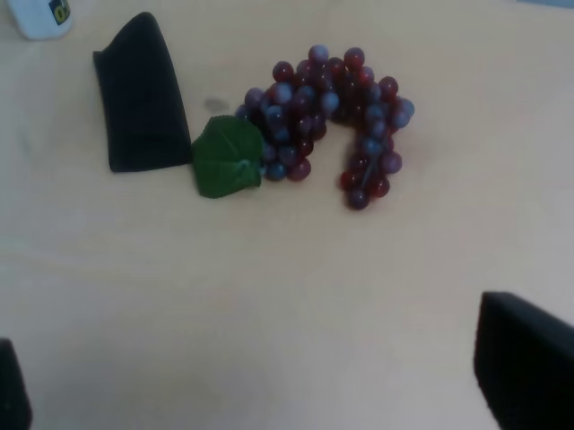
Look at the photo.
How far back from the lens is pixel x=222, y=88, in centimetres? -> approximately 51.4 cm
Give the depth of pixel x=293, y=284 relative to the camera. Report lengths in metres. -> approximately 0.400 m
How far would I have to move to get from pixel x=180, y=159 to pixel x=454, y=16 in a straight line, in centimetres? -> approximately 30.6 cm
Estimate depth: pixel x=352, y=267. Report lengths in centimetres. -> approximately 40.4 cm
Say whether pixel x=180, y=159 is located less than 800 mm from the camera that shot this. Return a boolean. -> true
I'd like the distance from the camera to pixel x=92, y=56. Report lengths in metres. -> approximately 0.548 m
